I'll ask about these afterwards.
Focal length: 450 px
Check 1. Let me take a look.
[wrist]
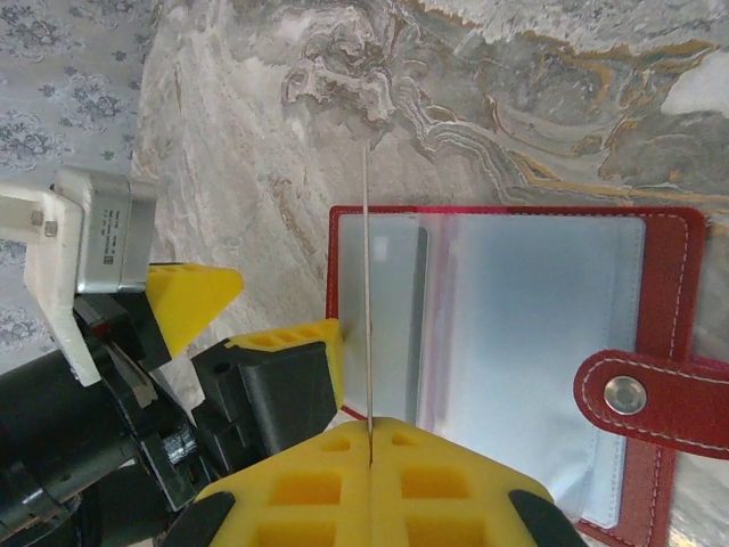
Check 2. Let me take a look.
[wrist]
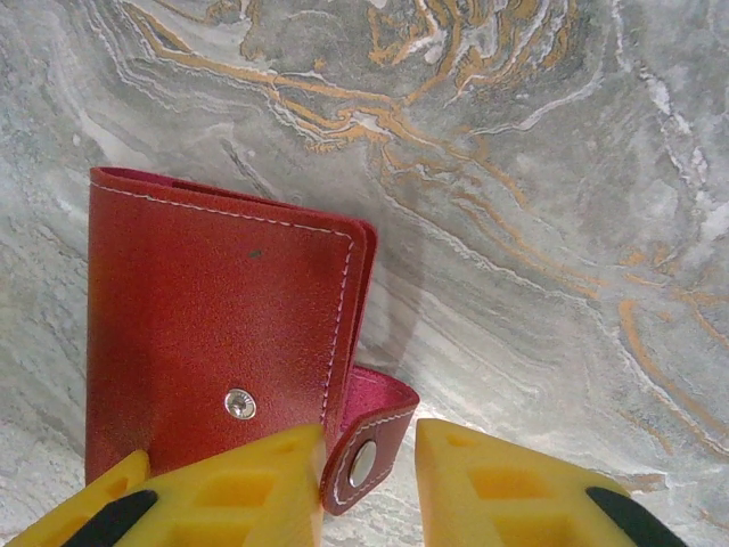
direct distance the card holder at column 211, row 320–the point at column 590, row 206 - 9.5 cm
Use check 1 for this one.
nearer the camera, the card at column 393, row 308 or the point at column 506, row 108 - the point at column 506, row 108
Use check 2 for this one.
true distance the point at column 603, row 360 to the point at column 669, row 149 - 5.3 cm
